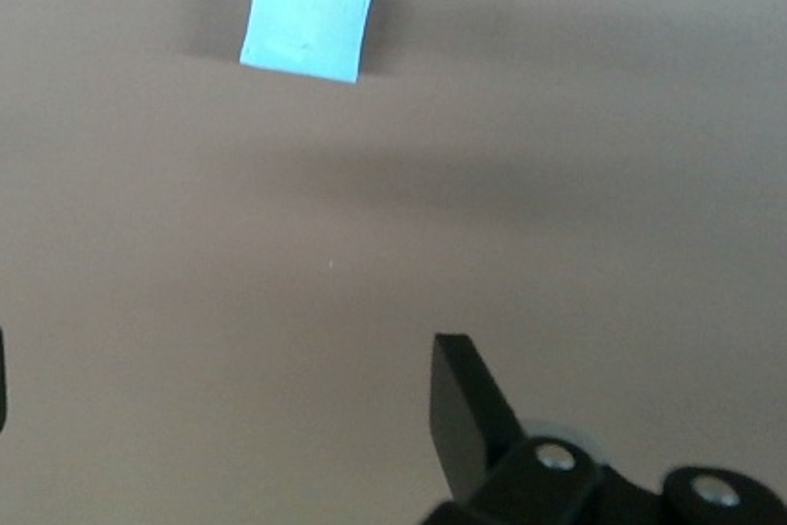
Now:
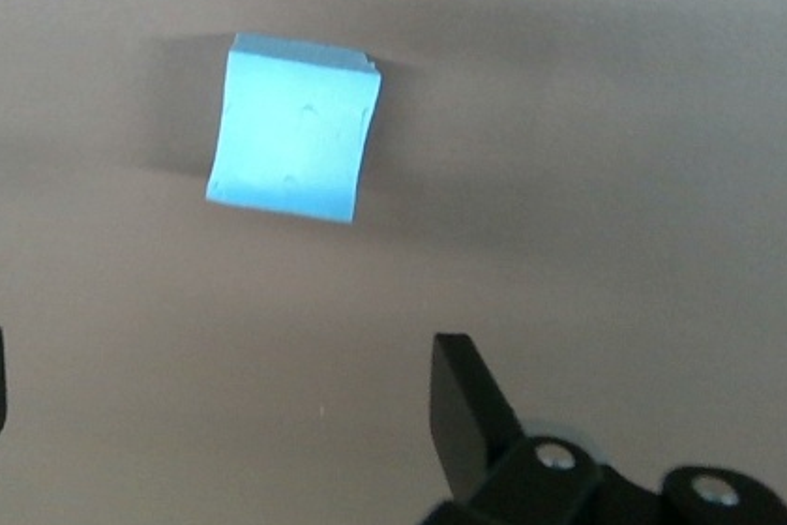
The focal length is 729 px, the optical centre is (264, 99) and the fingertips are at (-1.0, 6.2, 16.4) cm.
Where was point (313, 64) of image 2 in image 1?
out of view
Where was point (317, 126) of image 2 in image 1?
[328, 3]
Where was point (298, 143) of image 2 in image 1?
[314, 17]
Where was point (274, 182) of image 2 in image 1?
[293, 49]
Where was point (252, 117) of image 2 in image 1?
out of view
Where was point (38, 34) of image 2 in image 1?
out of view
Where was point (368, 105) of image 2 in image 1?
out of view
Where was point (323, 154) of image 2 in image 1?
[333, 26]
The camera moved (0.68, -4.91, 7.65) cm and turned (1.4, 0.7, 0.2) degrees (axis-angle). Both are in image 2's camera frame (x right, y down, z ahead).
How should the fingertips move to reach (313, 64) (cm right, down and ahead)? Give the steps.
Same point in image 1: out of view, so can't triangulate
Depth ≈ 28.4 cm
Right of the camera = (x - centre x) · depth / focal length = (313 - 264) · 28.4 / 729 = 1.9 cm
Down from the camera = (y - centre y) · depth / focal length = (64 - 99) · 28.4 / 729 = -1.4 cm
Offset = (right, down, depth) - fingertips = (1.9, -1.4, 28.4) - (-1.0, 6.2, 16.4) = (2.9, -7.6, 12.0) cm
Would the fingertips close on that exact spot? no
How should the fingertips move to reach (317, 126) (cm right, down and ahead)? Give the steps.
Same point in image 1: (328, 3)
Lens distortion: small
Without the rotation = (328, 3) rotated by (-1.4, -0.7, -0.2) degrees = (319, 21)
Shift in y = 21 - 126 = -105 px
Pixels from centre = 21 - 99 = -78 px
Depth = (focal length · move down - pixels from centre · move ahead) / shift = (729 · (-4.91) - (-78) · 7.65) / (-105) = (-3579.39 - (-596.7)) / (-105) = -2982.69 / (-105) = 28.4 cm
Right of the camera = (x - centre x) · depth / focal length = (317 - 264) · 28.4 / 729 = 2.1 cm
Down from the camera = (y - centre y) · depth / focal length = (126 - 99) · 28.4 / 729 = 1.1 cm
Offset = (right, down, depth) - fingertips = (2.1, 1.1, 28.4) - (-1.0, 6.2, 16.4) = (3.1, -5.1, 12.0) cm
Would the fingertips close on that exact spot? no
